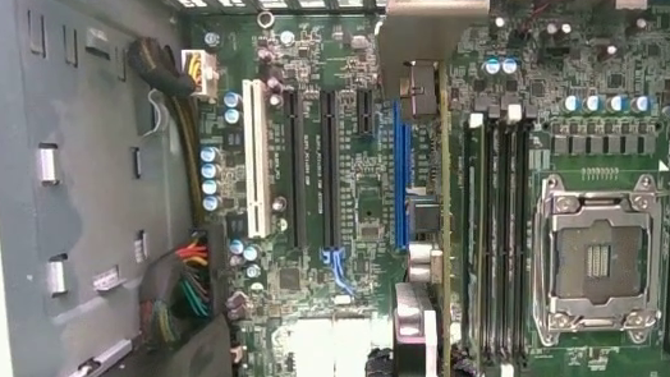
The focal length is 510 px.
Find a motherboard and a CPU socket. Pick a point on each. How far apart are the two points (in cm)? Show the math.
Motherboard: at (600, 100), depth ≈ 28.8 cm
CPU socket: at (597, 252), depth ≈ 29.7 cm
Offset across the image ≈ 8.8 cm
Depth offset = 29.7 − 28.8 = 0.9 cm
Total distance = √(offset across the image² + depth offset²) = √(8.8² + 0.9²) = 8.8 cm
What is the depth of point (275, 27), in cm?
28.0
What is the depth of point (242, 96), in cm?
28.2
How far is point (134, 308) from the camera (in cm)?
22.3
